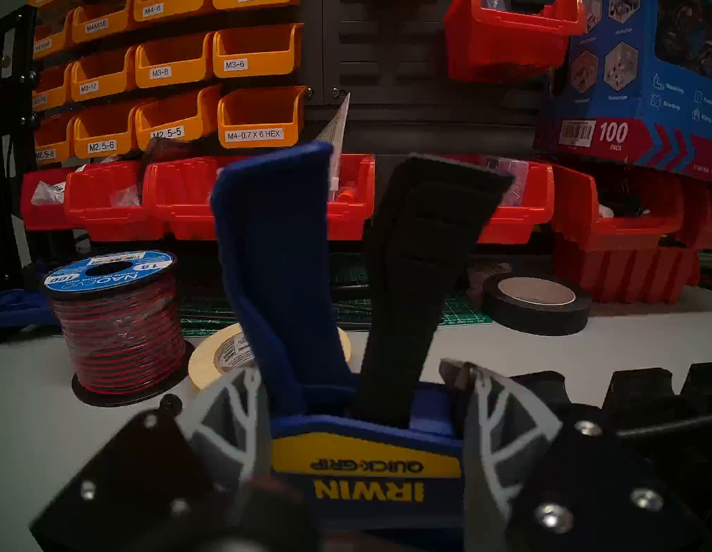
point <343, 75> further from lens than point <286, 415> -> Yep.
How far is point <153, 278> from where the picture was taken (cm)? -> Approx. 22.4 centimeters.
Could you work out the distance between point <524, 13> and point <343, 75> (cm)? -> Approx. 24.8 centimeters.
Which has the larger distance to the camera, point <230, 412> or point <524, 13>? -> Point <524, 13>.
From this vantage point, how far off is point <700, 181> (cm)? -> Approx. 26.5 centimeters.
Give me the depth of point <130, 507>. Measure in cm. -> Approx. 5.2 centimeters.
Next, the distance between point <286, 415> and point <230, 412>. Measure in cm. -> Approx. 2.3 centimeters.
